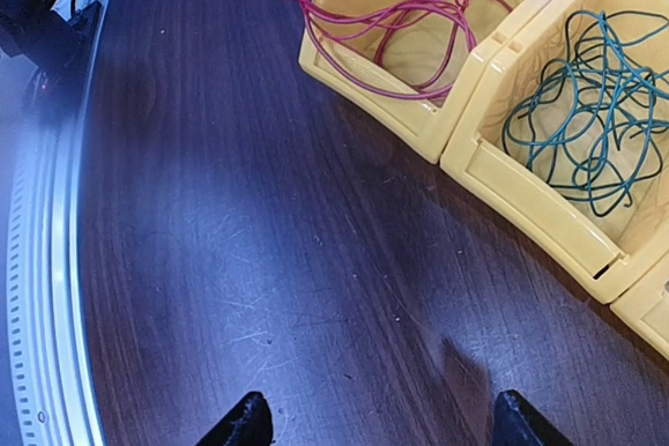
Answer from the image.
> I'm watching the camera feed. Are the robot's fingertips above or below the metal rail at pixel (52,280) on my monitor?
below
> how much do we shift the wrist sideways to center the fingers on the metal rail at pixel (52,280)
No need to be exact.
left 11 inches
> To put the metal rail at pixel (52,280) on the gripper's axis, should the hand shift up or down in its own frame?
down
